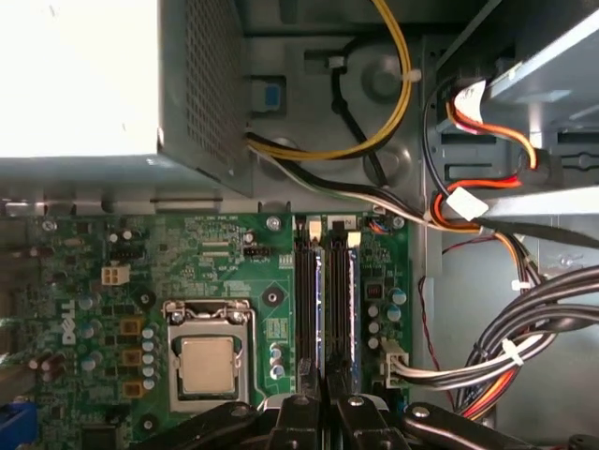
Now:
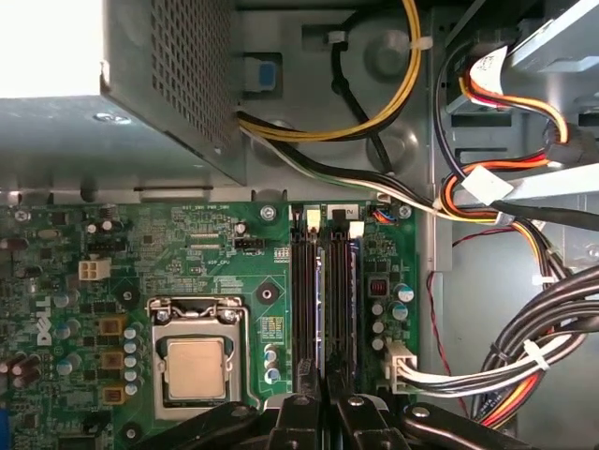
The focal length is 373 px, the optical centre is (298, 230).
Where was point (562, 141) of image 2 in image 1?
[532, 166]
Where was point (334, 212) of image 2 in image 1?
[334, 223]
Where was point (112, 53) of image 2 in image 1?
[164, 120]
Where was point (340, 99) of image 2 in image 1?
[339, 119]
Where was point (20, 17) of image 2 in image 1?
[98, 96]
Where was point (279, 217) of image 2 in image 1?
[283, 226]
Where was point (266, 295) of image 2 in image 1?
[271, 298]
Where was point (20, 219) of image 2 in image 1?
[47, 229]
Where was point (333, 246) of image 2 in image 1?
[333, 254]
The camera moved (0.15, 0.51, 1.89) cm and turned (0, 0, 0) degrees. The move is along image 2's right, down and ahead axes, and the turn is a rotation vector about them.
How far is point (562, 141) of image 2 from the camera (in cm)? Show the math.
In image 1: (532, 166)
Lens distortion: small
Corrected for the turn = (532, 166) rotated by (0, 0, 0) degrees = (532, 166)
Shift in x = 532 - 562 = -30 px
Pixels from centre = 532 - 298 = 234 px
Depth = (focal length × move right - pixels from centre × move ahead) / shift = (373 × 0.15 - 234 × 1.89) / (-30) = (55.95 - 442.26) / (-30) = -386.31 / (-30) = 12.9 cm
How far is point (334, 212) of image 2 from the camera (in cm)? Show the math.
In image 1: (334, 223)
Lens distortion: small
Corrected for the turn = (334, 223) rotated by (0, 0, 0) degrees = (334, 223)
Shift in y = 223 - 212 = 11 px
Pixels from centre = 223 - 230 = -7 px
Depth = (focal length × move down - pixels from centre × move ahead) / shift = (373 × 0.51 - (-7) × 1.89) / 11 = (190.23 - (-13.23)) / 11 = 203.46 / 11 = 18.5 cm
